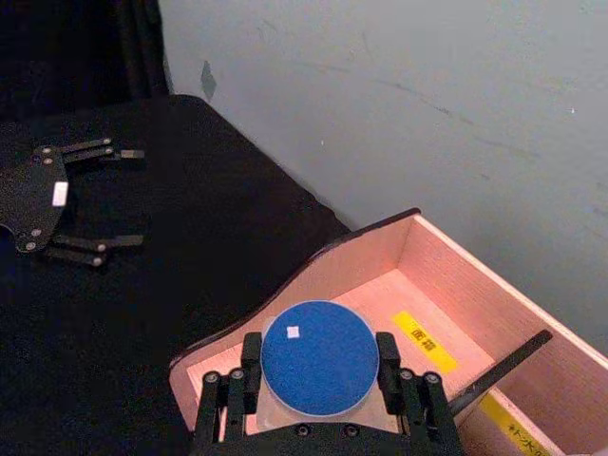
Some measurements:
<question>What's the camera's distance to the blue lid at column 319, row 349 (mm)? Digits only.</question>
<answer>148</answer>
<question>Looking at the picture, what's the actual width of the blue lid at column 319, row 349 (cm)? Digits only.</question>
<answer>4.5</answer>
